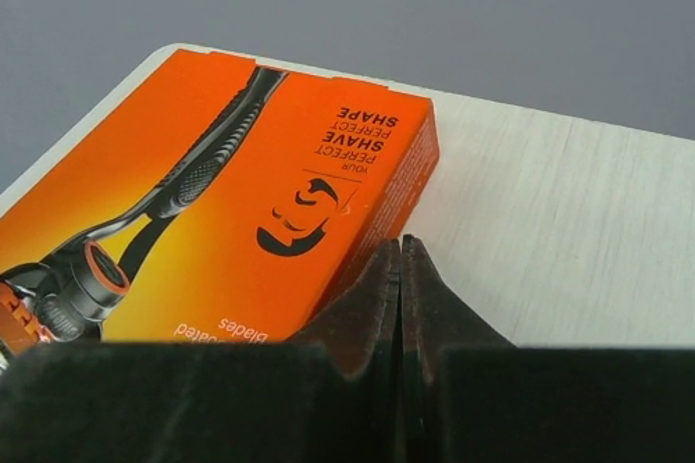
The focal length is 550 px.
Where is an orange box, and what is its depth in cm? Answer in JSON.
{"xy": [264, 213], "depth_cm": 14.3}
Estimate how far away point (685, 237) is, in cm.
15.2
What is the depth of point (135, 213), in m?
0.15
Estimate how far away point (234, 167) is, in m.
0.15
